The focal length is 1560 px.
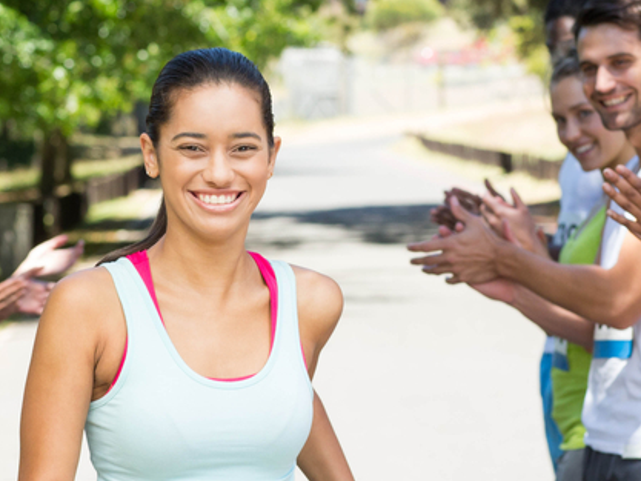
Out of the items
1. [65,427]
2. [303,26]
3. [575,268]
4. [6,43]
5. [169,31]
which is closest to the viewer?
[65,427]

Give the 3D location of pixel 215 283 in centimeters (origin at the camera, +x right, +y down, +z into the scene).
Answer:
(-21, 8, 308)

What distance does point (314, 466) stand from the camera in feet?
10.7

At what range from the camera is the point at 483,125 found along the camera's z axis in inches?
2769

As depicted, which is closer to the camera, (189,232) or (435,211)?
(189,232)

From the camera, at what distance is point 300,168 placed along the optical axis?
53.2m

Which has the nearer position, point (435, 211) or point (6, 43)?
point (435, 211)

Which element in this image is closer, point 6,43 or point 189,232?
point 189,232

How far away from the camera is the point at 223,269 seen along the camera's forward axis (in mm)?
3087

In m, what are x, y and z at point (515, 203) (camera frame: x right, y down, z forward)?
(0.59, -0.11, 4.75)

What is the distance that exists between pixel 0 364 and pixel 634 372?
10.2 metres

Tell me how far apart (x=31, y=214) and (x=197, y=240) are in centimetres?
1800

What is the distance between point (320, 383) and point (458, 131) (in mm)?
59003

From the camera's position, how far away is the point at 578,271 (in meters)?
4.23

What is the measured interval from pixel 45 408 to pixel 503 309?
15008mm

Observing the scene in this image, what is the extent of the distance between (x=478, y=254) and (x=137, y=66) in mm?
16484

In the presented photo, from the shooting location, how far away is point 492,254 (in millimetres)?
4304

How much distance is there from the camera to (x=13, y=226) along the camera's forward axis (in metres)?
20.0

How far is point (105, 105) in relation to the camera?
18.9 metres

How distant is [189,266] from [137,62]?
17.8 m

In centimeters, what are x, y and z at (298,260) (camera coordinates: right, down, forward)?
(-31, 29, 2222)

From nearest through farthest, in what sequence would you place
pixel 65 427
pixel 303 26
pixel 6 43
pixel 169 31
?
1. pixel 65 427
2. pixel 6 43
3. pixel 169 31
4. pixel 303 26

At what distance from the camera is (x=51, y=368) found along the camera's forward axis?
2.85 m
